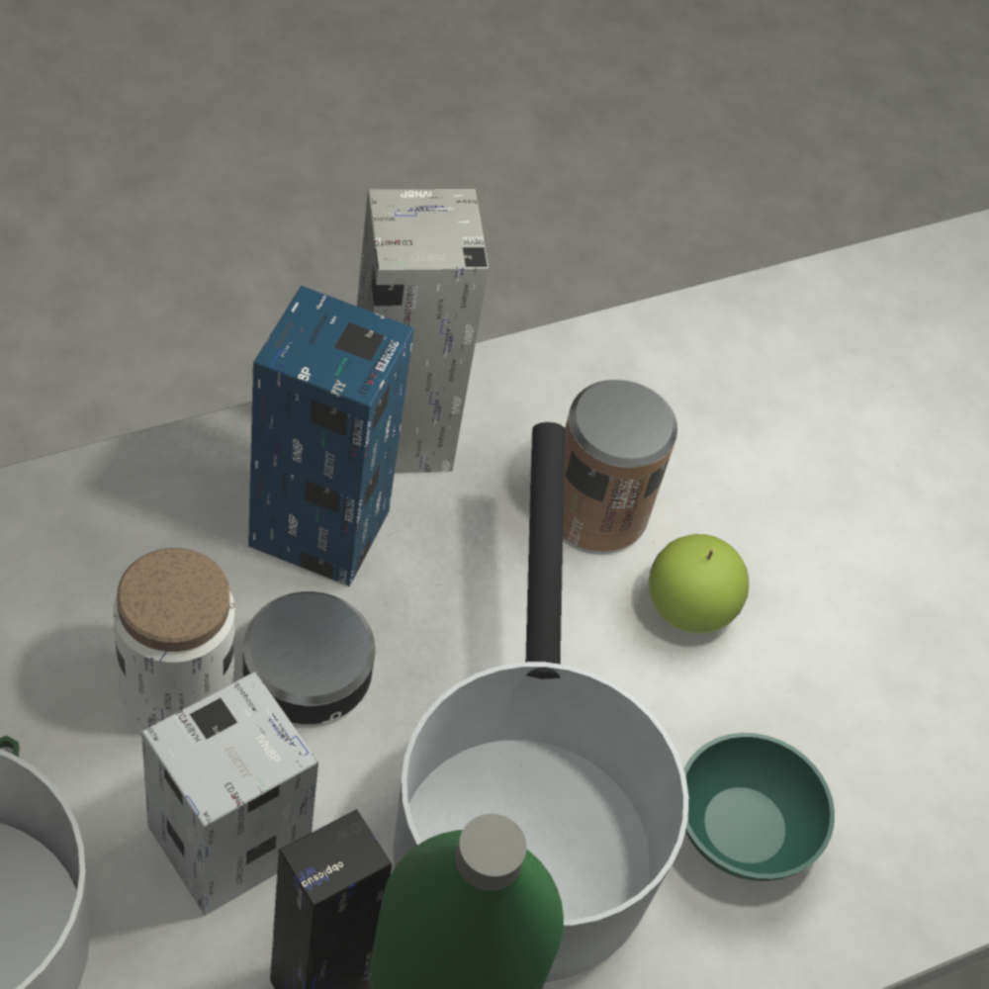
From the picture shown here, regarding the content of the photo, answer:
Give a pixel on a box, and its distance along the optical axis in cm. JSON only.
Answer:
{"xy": [325, 433], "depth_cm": 112.2}

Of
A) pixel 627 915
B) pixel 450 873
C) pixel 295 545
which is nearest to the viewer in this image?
pixel 450 873

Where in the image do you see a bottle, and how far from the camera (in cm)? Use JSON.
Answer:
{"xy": [468, 914], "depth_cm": 82.7}

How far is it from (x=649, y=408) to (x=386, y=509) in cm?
19.7

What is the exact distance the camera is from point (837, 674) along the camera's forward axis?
1.255 meters

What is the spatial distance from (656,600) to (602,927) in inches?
10.36

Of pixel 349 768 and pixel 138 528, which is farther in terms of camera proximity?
pixel 138 528

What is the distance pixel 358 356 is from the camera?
3.630ft

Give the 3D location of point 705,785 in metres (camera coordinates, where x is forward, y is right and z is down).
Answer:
(1.181, 0.136, 0.188)

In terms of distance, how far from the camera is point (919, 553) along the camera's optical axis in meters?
1.324

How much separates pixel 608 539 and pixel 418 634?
0.493 feet

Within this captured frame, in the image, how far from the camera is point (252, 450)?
116.5 cm

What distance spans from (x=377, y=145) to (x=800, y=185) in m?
0.572

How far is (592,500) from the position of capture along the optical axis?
1.239 m

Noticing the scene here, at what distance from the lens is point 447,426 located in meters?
1.269

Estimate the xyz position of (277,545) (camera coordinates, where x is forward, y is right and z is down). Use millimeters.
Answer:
(1240, -147, 35)

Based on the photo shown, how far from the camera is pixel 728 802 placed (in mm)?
1183

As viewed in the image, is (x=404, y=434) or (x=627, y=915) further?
(x=404, y=434)

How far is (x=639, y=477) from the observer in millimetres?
1215
